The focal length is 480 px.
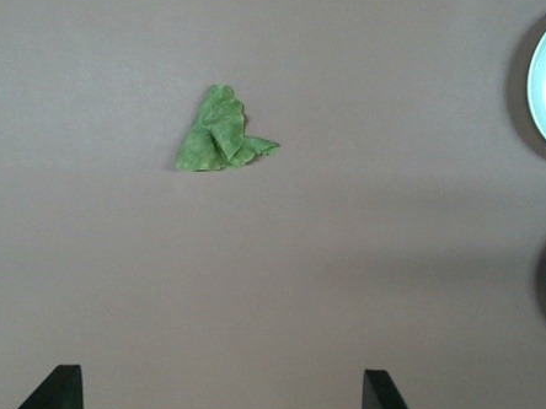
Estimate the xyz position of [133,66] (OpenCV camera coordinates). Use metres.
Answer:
(-0.171, -0.168, 0.578)

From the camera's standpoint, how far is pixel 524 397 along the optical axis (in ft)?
2.07

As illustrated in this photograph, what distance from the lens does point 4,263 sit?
60.8cm

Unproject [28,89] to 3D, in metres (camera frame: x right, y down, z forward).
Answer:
(-0.304, -0.144, 0.580)

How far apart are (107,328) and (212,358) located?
144 mm

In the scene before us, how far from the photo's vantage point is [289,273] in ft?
2.00

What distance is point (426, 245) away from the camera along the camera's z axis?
605mm

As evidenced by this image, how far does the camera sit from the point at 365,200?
1.962 ft

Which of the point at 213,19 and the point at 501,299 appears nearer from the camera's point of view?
the point at 213,19

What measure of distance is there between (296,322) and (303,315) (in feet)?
0.04

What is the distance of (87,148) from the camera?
0.59 meters

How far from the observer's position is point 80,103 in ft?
1.91

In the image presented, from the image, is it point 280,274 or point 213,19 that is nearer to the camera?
point 213,19

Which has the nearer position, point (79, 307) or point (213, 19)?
point (213, 19)

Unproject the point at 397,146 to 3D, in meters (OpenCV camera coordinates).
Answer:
(0.152, -0.070, 0.589)

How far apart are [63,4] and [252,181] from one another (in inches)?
12.36

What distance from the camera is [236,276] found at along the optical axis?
2.002ft

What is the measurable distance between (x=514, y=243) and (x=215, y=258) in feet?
1.23

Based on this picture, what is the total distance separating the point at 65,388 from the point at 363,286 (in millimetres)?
512

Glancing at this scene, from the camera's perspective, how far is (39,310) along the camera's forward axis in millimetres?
616

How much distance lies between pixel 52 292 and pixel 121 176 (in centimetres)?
18.3
